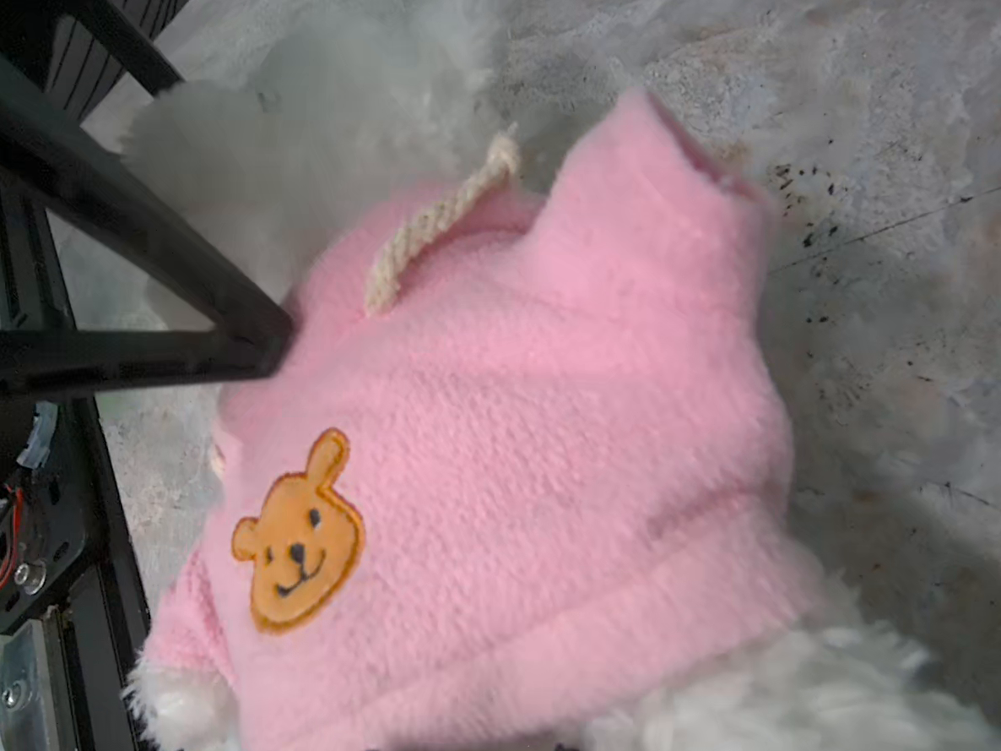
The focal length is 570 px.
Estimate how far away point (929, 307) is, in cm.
15.6
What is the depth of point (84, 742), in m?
0.238
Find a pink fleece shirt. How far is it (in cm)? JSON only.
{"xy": [497, 533], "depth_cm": 9.3}
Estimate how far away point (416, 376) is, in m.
0.108
